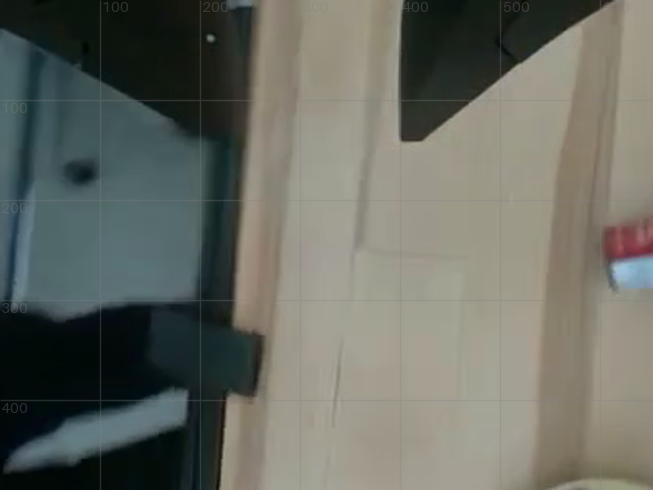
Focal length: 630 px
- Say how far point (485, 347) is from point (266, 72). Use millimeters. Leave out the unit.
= 143
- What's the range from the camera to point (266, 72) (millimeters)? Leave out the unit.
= 263
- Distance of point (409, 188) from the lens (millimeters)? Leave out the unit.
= 225
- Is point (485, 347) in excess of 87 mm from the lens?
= yes
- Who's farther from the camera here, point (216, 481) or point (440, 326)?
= point (216, 481)
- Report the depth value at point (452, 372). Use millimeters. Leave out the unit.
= 215
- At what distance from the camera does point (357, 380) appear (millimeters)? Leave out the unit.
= 236
